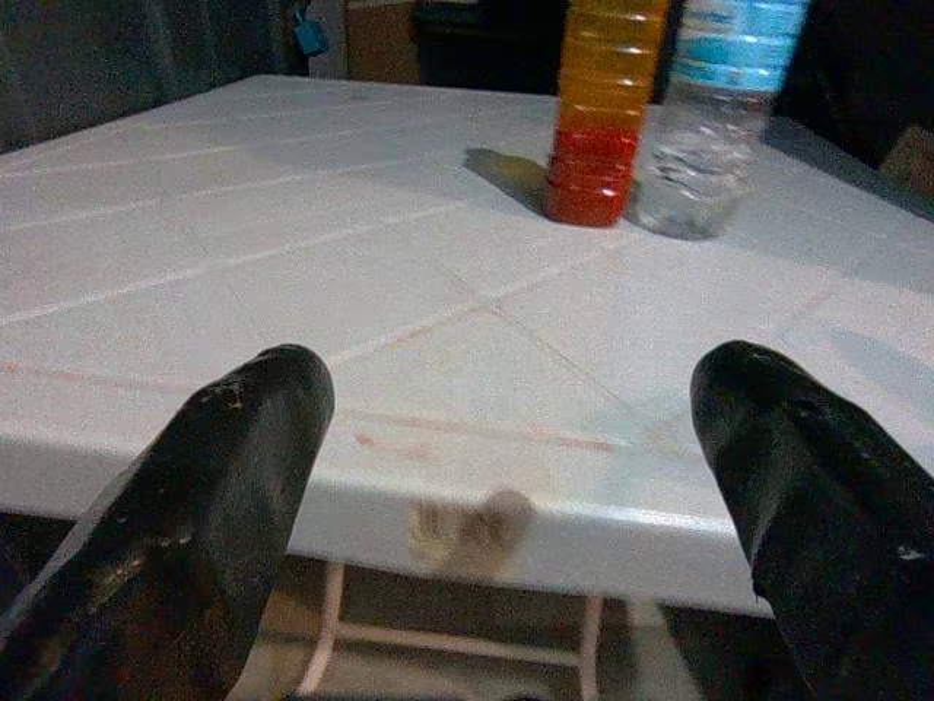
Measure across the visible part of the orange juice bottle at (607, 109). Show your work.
Actual size ≈ 4.9 cm
Endpoints: (560, 100), (643, 116)
Apparent size = √((643 − 560)² + (116 − 100)²) = 85 px
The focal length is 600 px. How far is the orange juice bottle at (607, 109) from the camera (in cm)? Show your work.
Distance = focal length × actual size ÷ apparent size = 600 × 4.9 ÷ 85 = 34.6 cm
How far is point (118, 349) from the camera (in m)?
0.23
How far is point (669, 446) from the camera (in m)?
0.20
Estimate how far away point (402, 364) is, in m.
0.23
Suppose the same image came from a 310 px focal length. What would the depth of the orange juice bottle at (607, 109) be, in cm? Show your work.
Distance = focal length × actual size ÷ apparent size = 310 × 4.9 ÷ 85 = 17.9 cm
